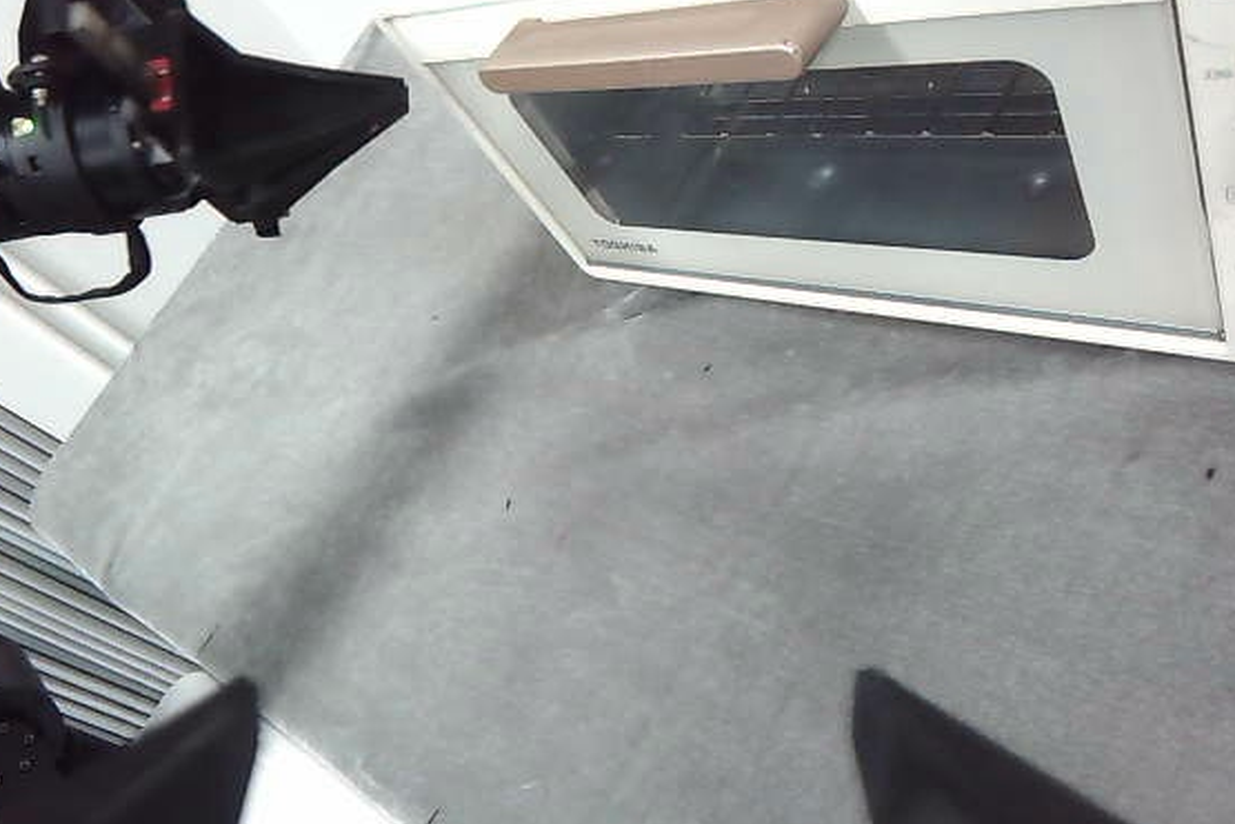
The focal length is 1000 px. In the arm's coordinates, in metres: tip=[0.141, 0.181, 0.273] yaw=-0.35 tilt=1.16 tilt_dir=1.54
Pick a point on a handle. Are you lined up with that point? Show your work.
Handle: pixel (760, 36)
Where the gripper would land if lowered vertically: below the picture
Offset right in the picture ≈ 0.029 m
Offset up in the picture ≈ 0.214 m
Picture right, in the arm's axes = (cos(yaw), sin(yaw)) = (cos(-0.35), sin(-0.35)) = (0.939, -0.343)
Picture up, in the arm's axes = (-sin(yaw), cos(yaw)) = (0.343, 0.939)
Move = offset right × picture right + offset up × picture up = 0.029 × (0.939, -0.343) + 0.214 × (0.343, 0.939) = (0.101, 0.191) m
Target = tip + move = (0.141, 0.181) + (0.101, 0.191) = (0.242, 0.372) m
Distance to move = √(0.101² + 0.191²) = 0.216 m
Lined up (within 0.02 m)? 0.216 ≥ 0.02, so no
